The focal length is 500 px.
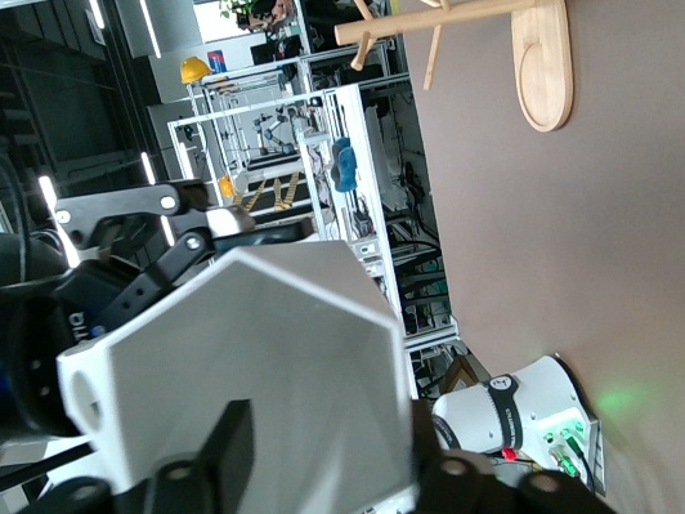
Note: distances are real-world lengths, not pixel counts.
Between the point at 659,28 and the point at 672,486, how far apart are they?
1.959 feet

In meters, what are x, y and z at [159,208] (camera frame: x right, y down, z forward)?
(-0.091, -0.024, 0.249)

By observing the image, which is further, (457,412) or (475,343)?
(475,343)

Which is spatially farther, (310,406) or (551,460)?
(551,460)

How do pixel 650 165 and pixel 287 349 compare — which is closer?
pixel 287 349

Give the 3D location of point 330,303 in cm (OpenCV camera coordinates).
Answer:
(-0.4, 1.4, 15.1)

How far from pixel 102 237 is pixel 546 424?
2.714ft

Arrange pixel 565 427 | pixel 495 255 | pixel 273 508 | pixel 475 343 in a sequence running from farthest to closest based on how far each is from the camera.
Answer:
pixel 475 343
pixel 495 255
pixel 565 427
pixel 273 508

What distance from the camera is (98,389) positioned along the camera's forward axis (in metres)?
0.144

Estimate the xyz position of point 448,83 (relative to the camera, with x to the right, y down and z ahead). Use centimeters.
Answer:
(24.6, -40.3, 113.2)

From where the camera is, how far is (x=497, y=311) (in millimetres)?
1203

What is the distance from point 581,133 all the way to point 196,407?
0.679 metres

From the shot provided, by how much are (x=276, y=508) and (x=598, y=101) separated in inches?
25.43

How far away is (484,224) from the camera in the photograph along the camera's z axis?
114.0 centimetres

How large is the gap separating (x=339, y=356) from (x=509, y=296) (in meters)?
1.027

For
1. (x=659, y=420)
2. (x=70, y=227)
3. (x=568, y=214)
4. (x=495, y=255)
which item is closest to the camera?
(x=70, y=227)

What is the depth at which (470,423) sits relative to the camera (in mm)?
875

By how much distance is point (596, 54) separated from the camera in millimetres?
599

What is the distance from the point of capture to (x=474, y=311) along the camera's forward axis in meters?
1.401

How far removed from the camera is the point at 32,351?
0.240m

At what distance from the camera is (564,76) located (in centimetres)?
65.6

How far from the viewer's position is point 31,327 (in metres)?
0.241

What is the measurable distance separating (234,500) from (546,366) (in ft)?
2.926
